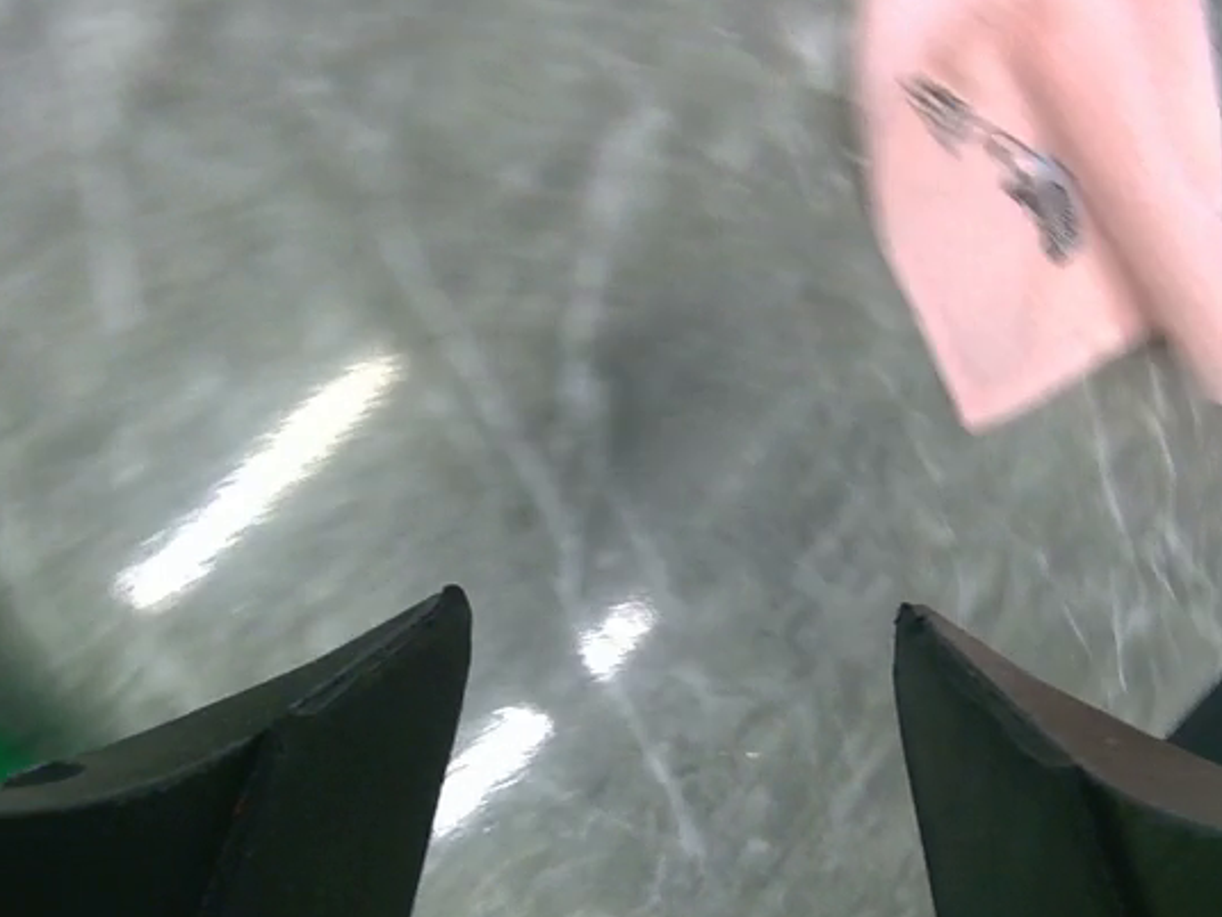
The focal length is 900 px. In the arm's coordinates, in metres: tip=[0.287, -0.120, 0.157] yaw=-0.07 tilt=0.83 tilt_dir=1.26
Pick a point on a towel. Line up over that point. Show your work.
Towel: pixel (1040, 96)
Spot straight below the gripper: (587, 534)
Gap right in the image ~ 0.160 m
Gap up in the image ~ 0.154 m
Image right, in the arm's axes = (cos(yaw), sin(yaw)) = (cos(-0.07), sin(-0.07)) = (0.998, -0.070)
Image up, in the arm's axes = (-sin(yaw), cos(yaw)) = (0.070, 0.998)
Move = gap right * image right + gap up * image up = 0.160 * (0.998, -0.070) + 0.154 * (0.070, 0.998) = (0.170, 0.142) m
Target = tip + move = (0.287, -0.120) + (0.170, 0.142) = (0.457, 0.022) m
Length of the move = sqrt(0.170**2 + 0.142**2) = 0.222 m
Lined up already (within 0.02 m)? 0.222 >= 0.02, so no
